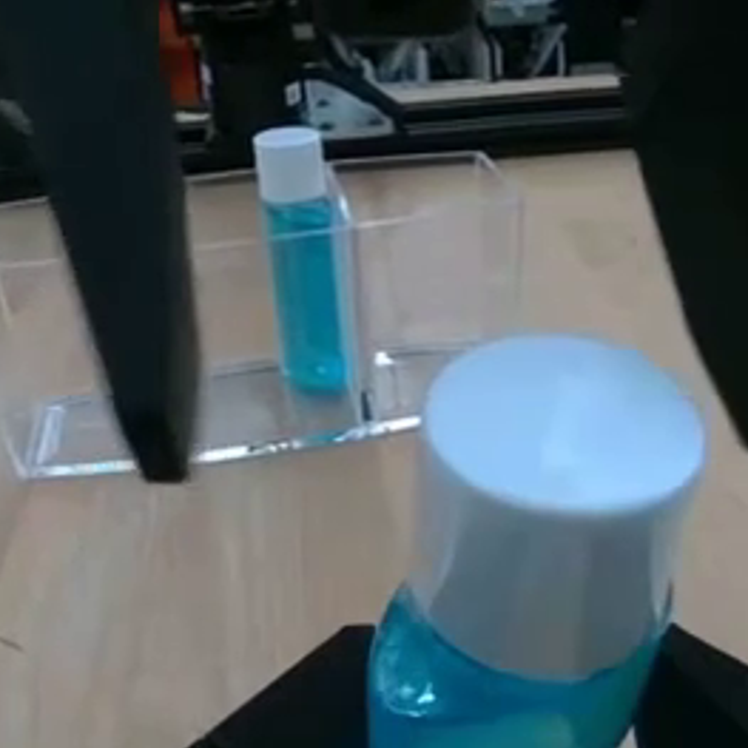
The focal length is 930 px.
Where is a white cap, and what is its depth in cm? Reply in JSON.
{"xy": [564, 436], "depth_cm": 7.1}
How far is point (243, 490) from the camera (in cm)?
31.1
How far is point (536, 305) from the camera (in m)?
0.41
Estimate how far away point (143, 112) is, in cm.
7.1
